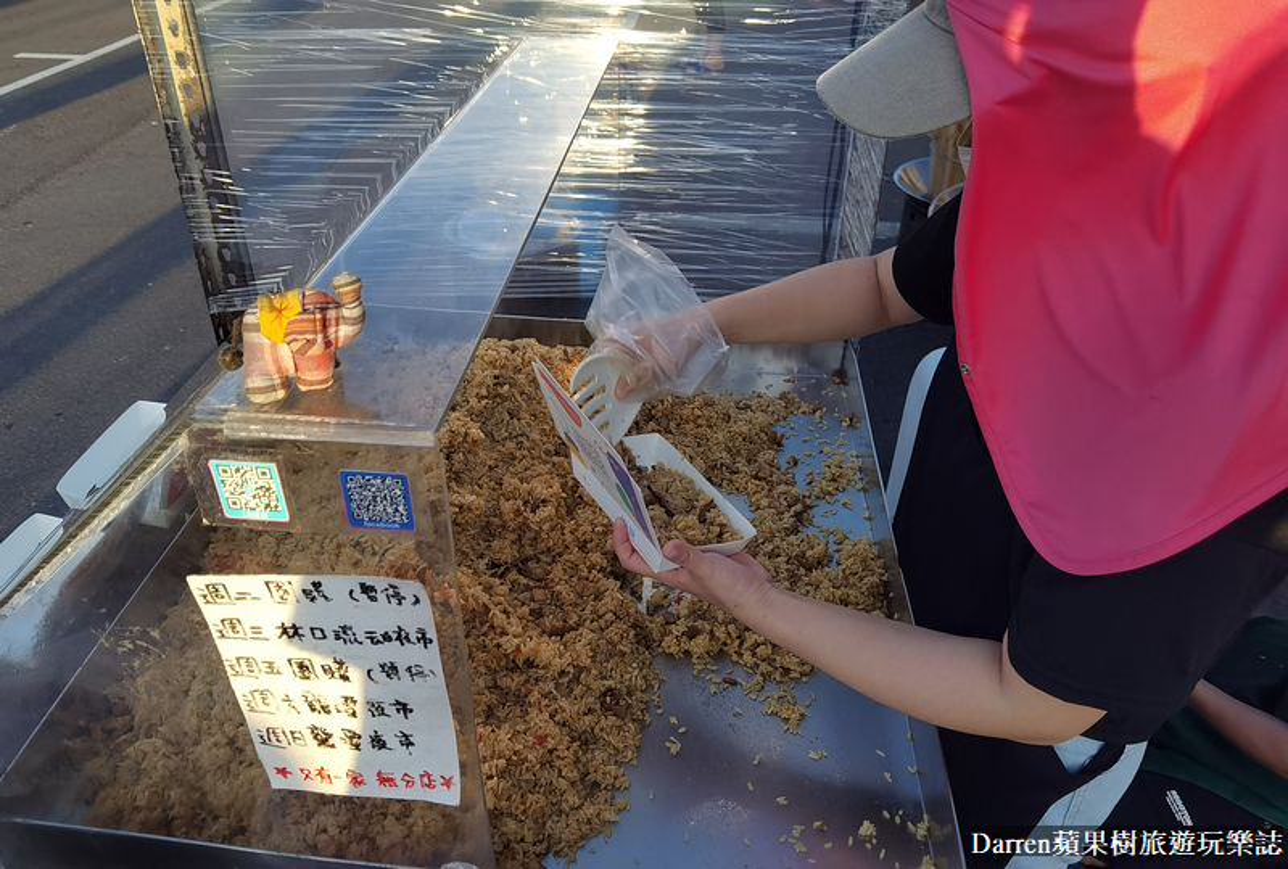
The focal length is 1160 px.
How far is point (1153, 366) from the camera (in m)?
1.021
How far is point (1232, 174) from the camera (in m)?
0.968
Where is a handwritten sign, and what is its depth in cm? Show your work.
Pixel: (337, 683)
Edges: (189, 576), (459, 795)
Apparent span = √((459 − 189)² + (795 − 576)²) = 348 px
True span ≈ 32.4 cm
Distance = focal length × true span ÷ apparent span = 1160 × 32.4 ÷ 348 = 108.0 cm
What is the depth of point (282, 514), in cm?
101.3
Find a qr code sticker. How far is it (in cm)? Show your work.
Pixel: (250, 491)
Edges: (210, 464), (288, 514)
Apparent span = √((288 − 210)² + (514 − 464)²) = 93 px
True span ≈ 8.1 cm
Distance = focal length × true span ÷ apparent span = 1160 × 8.1 ÷ 93 = 101.0 cm
